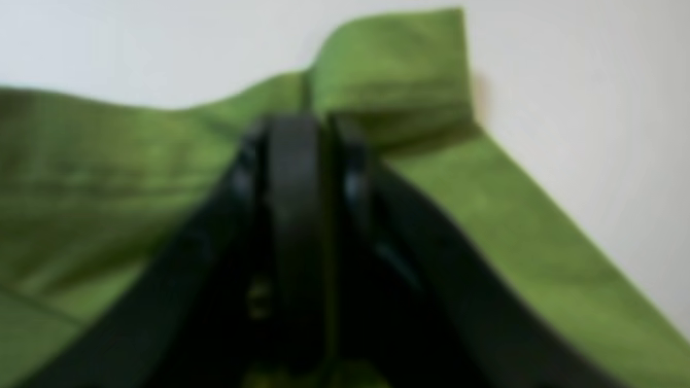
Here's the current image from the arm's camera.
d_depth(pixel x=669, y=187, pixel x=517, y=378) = 0.07 metres.
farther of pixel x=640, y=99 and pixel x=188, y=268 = Pixel x=640, y=99.
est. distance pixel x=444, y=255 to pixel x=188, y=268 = 0.04 metres.
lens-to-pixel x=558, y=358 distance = 0.06 metres.
